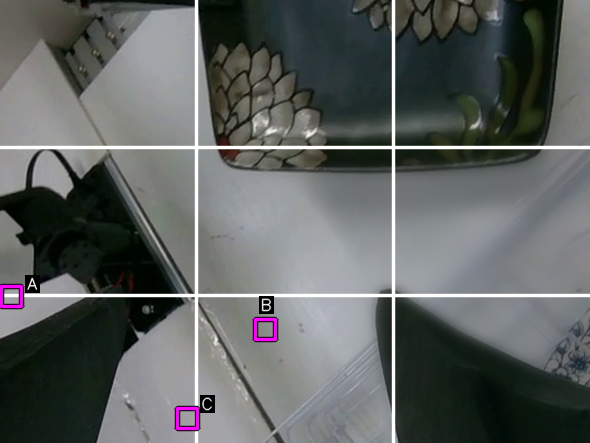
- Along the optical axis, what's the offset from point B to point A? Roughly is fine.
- 145 millimetres behind.
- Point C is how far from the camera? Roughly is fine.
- It's roughly 521 millimetres from the lens.
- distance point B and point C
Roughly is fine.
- roughly 139 millimetres
